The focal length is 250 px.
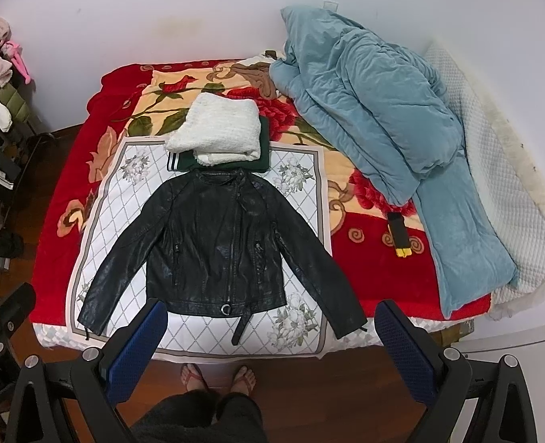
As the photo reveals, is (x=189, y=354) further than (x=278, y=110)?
No

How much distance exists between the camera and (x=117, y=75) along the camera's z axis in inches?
39.21

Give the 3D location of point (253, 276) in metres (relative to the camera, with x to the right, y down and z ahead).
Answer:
(-0.051, 0.148, 0.643)

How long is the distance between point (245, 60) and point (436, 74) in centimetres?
95.9

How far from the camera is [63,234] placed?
620 mm

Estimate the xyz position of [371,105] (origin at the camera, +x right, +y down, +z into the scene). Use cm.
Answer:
(35.3, -41.2, 75.2)

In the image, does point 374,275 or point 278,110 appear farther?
point 278,110

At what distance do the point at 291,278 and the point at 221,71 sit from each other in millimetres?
1059

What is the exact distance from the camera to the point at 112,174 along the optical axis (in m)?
0.751

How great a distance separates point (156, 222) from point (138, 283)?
0.190 metres

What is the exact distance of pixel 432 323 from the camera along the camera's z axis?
64.8 cm

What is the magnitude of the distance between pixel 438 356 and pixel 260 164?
76.9 cm

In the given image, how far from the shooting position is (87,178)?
2.384 feet

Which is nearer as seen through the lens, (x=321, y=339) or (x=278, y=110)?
(x=321, y=339)

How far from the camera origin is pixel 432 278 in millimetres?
709

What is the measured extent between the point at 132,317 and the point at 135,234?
0.246m

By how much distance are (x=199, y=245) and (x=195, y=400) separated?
20.86 inches

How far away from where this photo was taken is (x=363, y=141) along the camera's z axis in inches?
31.72

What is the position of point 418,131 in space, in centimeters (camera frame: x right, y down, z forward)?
(49.3, -30.9, 68.4)

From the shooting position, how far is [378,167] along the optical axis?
811mm

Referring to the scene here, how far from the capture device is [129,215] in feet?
2.274
